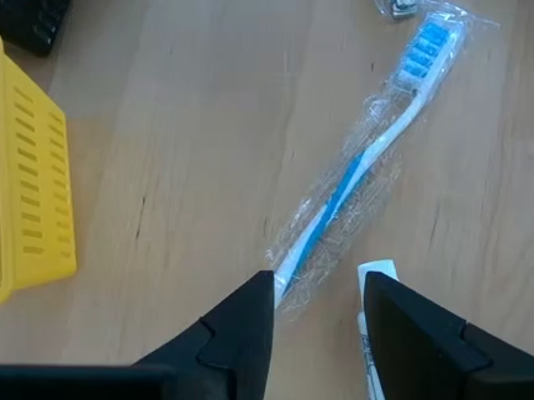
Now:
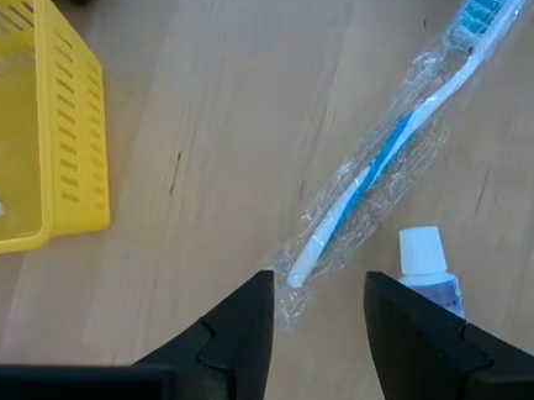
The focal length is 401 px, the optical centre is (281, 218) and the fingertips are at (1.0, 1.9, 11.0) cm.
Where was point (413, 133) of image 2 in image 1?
[365, 172]
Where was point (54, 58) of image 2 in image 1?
[14, 114]
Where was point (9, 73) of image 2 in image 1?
out of view
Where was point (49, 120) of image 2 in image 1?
[9, 174]
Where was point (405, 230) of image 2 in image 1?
[363, 265]
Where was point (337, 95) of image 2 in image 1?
[293, 138]
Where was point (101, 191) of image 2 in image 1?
[67, 239]
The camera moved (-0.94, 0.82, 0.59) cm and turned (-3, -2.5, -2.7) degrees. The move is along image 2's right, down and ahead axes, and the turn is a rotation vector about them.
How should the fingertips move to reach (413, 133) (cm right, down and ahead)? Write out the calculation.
Match in image 1: (365, 172)
Lens distortion: small
Without the rotation = (365, 172) rotated by (3, 2.5, 2.7) degrees = (387, 155)
Disparity in x = 387 − 413 = -26 px
Pixels from centre = 387 − 281 = 106 px
Depth = (focal length × move right − pixels from centre × move ahead) / disparity = (401 × (-0.94) − 106 × 0.59) / (-26) = (-376.94 − 62.54) / (-26) = -439.48 / (-26) = 16.9 cm
Right of the camera = (x − centre x) × depth / focal length = (413 − 281) × 16.9 / 401 = 5.6 cm
Down from the camera = (y − centre y) × depth / focal length = (133 − 218) × 16.9 / 401 = -3.6 cm
From the fingertips = (right, down, depth) − fingertips = (5.6, -3.6, 16.9) − (1.0, 1.9, 11.0) = (4.6, -5.5, 5.9) cm
If I closed now, would that point be between the fingertips? no
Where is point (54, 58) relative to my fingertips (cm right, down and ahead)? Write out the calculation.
Match in image 1: (14, 114)
Lens distortion: small
Without the rotation = (14, 114) rotated by (3, 2.5, 2.7) degrees = (40, 82)
Disparity in y = 82 − 58 = 24 px
Pixels from centre = 82 − 218 = -136 px
Depth = (focal length × move down − pixels from centre × move ahead) / disparity = (401 × 0.82 − (-136) × 0.59) / 24 = (328.82 − (-80.24)) / 24 = 409.06 / 24 = 17.0 cm
Right of the camera = (x − centre x) × depth / focal length = (54 − 281) × 17.0 / 401 = -9.6 cm
Down from the camera = (y − centre y) × depth / focal length = (58 − 218) × 17.0 / 401 = -6.8 cm
From the fingertips = (right, down, depth) − fingertips = (-9.6, -6.8, 17.0) − (1.0, 1.9, 11.0) = (-10.6, -8.7, 6.0) cm
If I closed now, would that point be between the fingertips? no
